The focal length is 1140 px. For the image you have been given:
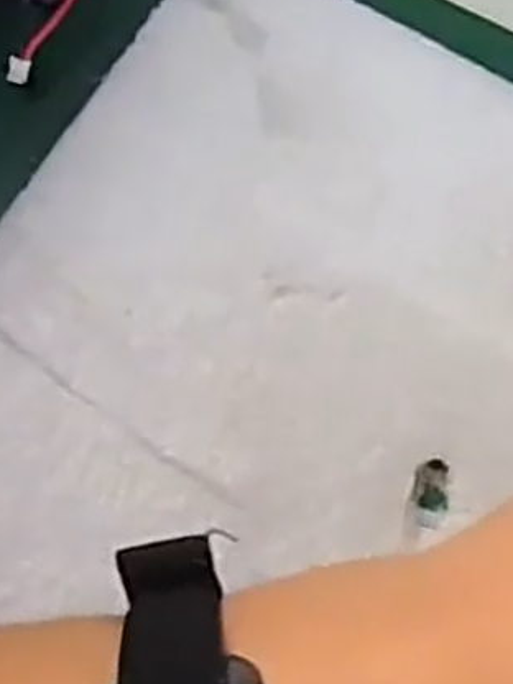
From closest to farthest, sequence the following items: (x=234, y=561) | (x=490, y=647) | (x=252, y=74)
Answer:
(x=490, y=647) → (x=234, y=561) → (x=252, y=74)

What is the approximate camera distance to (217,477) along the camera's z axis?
0.296 m

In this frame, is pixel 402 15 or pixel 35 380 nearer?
pixel 35 380

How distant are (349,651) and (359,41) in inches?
7.25

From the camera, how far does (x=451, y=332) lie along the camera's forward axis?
310 mm

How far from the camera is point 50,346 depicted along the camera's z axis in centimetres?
30.3

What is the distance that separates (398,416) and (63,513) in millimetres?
91

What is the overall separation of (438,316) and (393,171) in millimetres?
44

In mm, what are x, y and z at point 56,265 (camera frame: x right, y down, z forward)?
(-55, -21, 310)

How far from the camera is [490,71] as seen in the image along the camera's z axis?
333 millimetres

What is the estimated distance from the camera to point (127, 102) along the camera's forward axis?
0.326 meters

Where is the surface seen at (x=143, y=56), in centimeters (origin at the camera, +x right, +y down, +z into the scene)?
(-3.3, -8.4, 33.0)

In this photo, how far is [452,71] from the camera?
1.088ft

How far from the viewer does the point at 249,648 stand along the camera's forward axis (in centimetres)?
22.9

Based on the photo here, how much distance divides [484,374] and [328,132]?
81 mm

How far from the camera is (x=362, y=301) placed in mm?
312

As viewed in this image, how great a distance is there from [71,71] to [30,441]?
0.117 meters

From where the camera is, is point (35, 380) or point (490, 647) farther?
point (35, 380)

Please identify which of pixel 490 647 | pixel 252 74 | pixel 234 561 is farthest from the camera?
pixel 252 74

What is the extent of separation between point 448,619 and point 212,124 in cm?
15.9

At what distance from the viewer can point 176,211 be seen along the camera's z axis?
316 millimetres

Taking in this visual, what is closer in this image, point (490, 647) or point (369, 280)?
point (490, 647)

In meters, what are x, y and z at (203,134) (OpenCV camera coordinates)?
(-0.015, -0.060, 0.323)
